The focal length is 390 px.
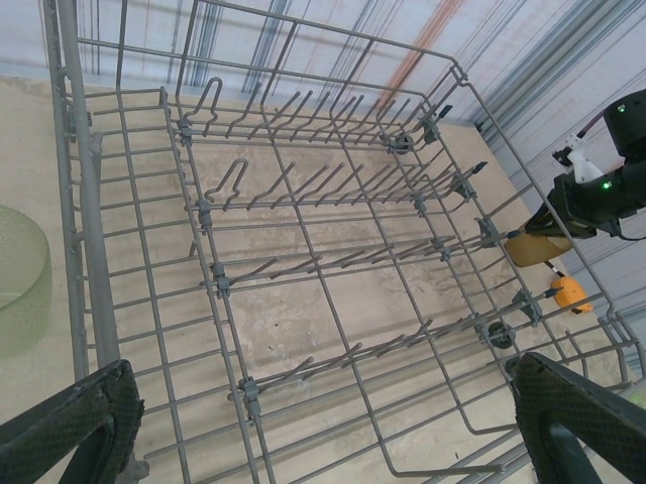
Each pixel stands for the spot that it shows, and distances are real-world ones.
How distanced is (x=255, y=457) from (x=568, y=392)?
0.322m

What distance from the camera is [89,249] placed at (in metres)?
0.137

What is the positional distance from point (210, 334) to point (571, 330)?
565mm

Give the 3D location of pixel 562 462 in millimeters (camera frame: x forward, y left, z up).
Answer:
(79, -50, -45)

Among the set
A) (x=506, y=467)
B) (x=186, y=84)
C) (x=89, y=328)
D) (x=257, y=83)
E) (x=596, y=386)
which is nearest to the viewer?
(x=596, y=386)

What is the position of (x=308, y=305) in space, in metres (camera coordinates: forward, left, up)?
(0.441, 0.012, -0.073)

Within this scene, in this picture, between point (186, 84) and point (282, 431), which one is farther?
point (186, 84)

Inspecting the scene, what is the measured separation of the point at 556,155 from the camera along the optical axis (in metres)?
0.559

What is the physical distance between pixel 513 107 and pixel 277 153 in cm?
60.4

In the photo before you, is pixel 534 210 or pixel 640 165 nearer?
pixel 640 165

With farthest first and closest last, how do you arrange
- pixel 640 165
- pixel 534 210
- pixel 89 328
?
1. pixel 534 210
2. pixel 640 165
3. pixel 89 328

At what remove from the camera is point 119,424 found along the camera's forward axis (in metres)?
0.089

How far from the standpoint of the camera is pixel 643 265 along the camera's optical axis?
2.212ft

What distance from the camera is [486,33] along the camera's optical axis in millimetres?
678

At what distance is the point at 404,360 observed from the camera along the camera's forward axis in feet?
1.497

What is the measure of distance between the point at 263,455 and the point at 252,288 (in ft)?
0.501

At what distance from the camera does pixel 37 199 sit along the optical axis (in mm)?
374

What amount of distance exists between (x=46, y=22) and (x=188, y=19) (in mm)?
249

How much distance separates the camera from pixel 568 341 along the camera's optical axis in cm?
60.3

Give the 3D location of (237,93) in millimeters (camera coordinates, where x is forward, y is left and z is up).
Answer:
(600, 124, 224)

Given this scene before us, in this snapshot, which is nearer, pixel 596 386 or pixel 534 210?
pixel 596 386

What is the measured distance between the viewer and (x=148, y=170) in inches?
17.37

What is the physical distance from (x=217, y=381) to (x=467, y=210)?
0.501m
